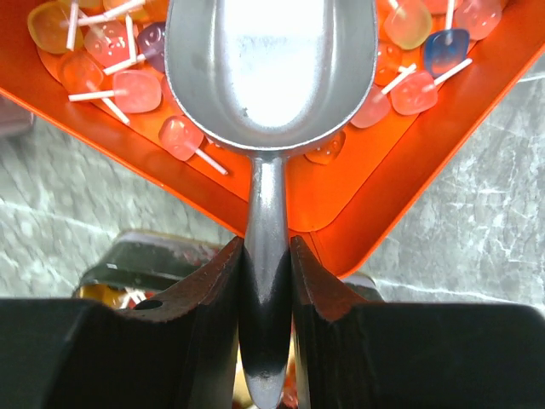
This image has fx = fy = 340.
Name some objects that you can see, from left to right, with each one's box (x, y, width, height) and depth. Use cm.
1. orange bin: [0, 0, 545, 276]; 19.6 cm
2. lollipop: [27, 2, 56, 53]; 15.0 cm
3. lollipop: [58, 50, 71, 74]; 15.7 cm
4. lollipop: [69, 70, 93, 43]; 16.3 cm
5. lollipop: [84, 20, 45, 46]; 15.3 cm
6. lollipop: [104, 22, 61, 53]; 15.4 cm
7. lollipop: [159, 116, 68, 59]; 17.3 cm
8. lollipop: [161, 76, 23, 39]; 16.5 cm
9. lollipop: [305, 131, 41, 34]; 18.4 cm
10. lollipop: [351, 64, 65, 65]; 17.5 cm
11. lollipop: [374, 40, 29, 46]; 16.9 cm
12. lollipop: [384, 0, 48, 49]; 16.4 cm
13. lollipop: [391, 58, 82, 57]; 17.4 cm
14. lollipop: [423, 0, 46, 78]; 16.7 cm
15. lollipop: [455, 0, 47, 40]; 16.3 cm

